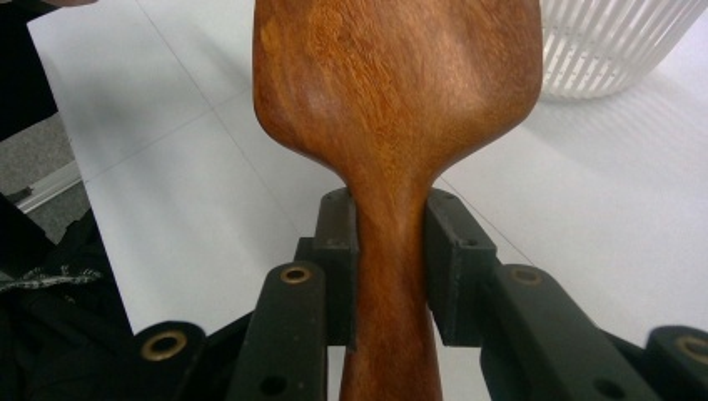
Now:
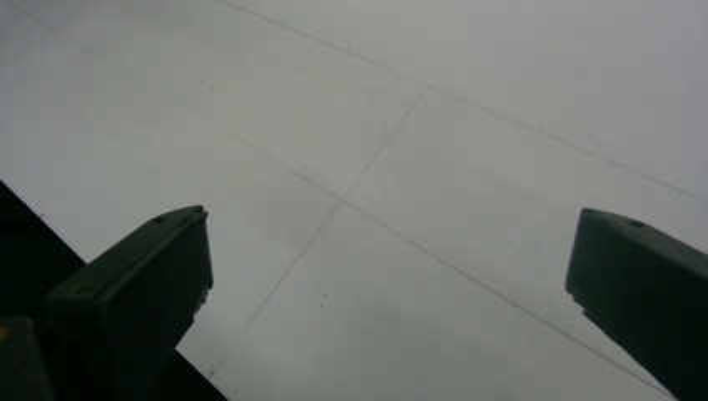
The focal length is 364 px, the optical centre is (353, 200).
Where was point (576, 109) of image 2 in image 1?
out of view
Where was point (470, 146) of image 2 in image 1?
out of view
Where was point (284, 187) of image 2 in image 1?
out of view
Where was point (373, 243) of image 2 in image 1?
out of view
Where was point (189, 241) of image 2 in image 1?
on the gripper
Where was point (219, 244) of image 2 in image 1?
out of view
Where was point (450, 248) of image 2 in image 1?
out of view
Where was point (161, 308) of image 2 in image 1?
on the gripper
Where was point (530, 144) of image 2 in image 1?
out of view
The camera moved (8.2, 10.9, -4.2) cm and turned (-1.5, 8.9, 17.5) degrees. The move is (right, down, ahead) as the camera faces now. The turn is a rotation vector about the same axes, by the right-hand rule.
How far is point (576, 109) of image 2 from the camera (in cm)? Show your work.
Same point in image 1: out of view, so can't triangulate
Estimated depth ≈ 20.6 cm
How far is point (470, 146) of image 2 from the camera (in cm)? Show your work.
Same point in image 1: out of view, so can't triangulate
Estimated depth ≈ 20.6 cm
